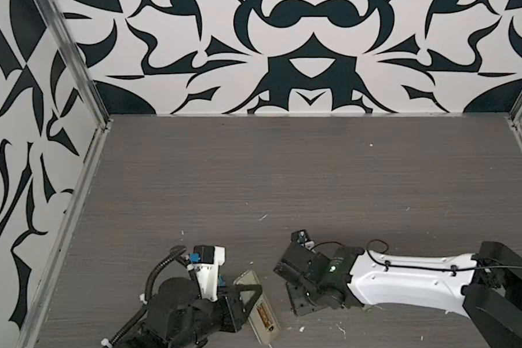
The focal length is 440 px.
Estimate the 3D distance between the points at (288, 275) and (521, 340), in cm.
35.0
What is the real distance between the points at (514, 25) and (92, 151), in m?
1.142
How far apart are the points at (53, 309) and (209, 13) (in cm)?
72.7
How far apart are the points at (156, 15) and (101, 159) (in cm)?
41.4
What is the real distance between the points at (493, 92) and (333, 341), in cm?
80.1
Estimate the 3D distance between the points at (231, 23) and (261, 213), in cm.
46.1
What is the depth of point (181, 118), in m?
1.244
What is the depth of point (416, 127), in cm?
123.4
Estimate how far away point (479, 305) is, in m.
0.467
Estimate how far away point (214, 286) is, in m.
0.727
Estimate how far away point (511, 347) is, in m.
0.482
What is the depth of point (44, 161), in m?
0.998
